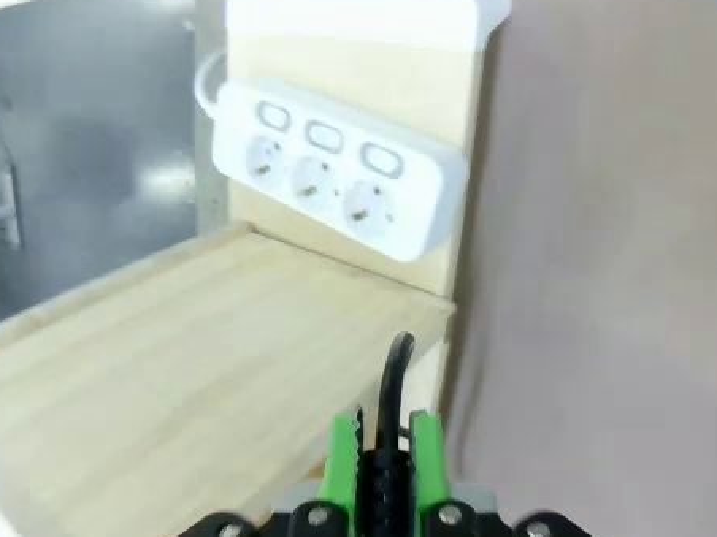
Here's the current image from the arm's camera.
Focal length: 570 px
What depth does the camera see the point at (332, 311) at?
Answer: roughly 35.5 cm
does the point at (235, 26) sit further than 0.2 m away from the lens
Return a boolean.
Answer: true
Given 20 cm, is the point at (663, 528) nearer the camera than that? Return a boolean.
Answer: false
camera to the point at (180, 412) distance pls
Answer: roughly 25.4 cm
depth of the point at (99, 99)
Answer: roughly 220.5 cm
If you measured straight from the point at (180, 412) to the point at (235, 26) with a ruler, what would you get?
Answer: roughly 28.9 cm
